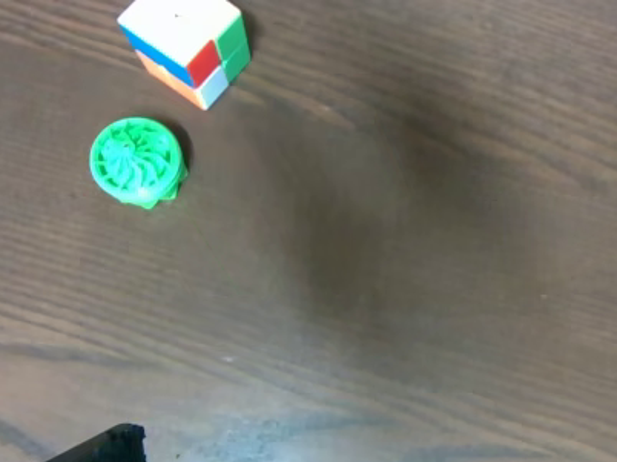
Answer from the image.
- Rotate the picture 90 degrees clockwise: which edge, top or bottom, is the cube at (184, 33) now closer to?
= top
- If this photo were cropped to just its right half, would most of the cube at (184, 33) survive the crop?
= no
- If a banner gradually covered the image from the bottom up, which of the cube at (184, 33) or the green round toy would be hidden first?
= the green round toy
